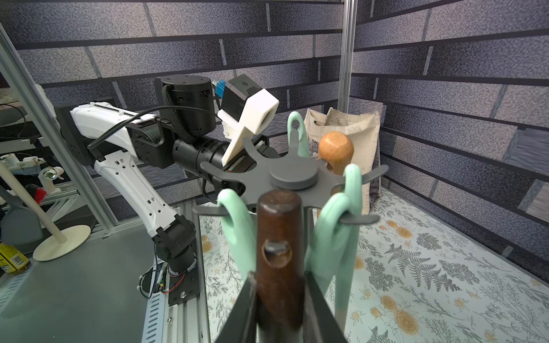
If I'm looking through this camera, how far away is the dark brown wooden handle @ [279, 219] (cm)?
7.3

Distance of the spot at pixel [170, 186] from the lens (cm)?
74.5

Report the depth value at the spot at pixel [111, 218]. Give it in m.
0.663

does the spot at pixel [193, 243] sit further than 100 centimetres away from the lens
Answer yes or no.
No.

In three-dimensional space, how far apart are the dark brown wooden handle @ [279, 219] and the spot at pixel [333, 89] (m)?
0.921

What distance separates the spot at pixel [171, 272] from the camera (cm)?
50.9

